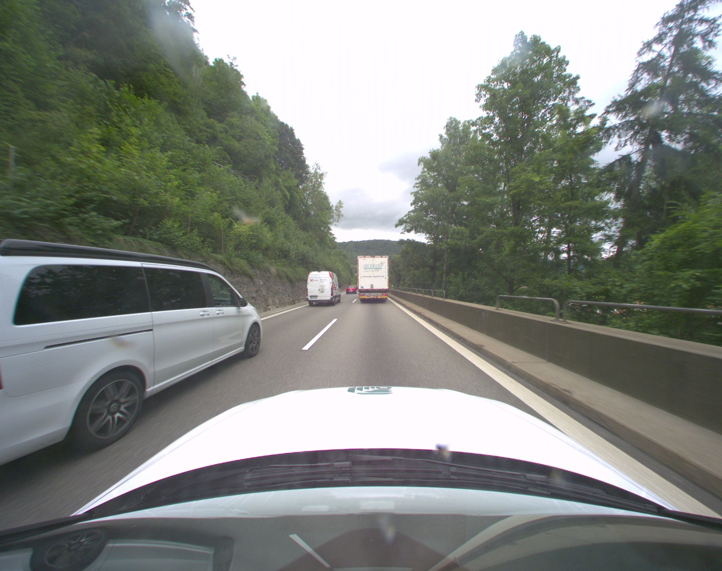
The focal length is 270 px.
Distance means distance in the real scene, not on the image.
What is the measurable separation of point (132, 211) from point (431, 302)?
1243cm

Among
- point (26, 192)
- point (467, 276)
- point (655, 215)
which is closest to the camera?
point (26, 192)

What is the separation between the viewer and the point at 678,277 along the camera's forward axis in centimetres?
733

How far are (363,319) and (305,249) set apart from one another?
1856 centimetres

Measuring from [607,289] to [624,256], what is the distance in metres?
5.13

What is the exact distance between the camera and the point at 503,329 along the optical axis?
252 inches

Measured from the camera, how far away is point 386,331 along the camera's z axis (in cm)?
888

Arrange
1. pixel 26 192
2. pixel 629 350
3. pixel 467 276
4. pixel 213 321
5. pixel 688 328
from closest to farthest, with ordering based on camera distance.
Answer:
pixel 629 350, pixel 213 321, pixel 26 192, pixel 688 328, pixel 467 276

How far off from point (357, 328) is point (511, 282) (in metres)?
17.4

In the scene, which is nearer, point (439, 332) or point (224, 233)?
point (439, 332)

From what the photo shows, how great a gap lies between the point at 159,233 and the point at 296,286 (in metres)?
14.7

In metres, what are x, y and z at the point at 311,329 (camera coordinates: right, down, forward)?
(-1.89, 1.54, 9.35)

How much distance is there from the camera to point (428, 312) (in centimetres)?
1325

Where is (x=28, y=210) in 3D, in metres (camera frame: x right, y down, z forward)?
(-6.60, -1.42, 5.28)

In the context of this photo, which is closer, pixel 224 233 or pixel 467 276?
pixel 224 233

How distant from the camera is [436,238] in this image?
118 ft

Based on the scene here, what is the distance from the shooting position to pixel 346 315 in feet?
44.2

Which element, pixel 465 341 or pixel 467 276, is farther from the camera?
pixel 467 276

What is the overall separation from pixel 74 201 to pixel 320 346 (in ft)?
22.0

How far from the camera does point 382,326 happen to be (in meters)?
9.62

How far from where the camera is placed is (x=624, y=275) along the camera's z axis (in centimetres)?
1189

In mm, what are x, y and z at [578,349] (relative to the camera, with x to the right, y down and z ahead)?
(3210, 982, 4085)

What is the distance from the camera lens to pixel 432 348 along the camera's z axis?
6.33 metres
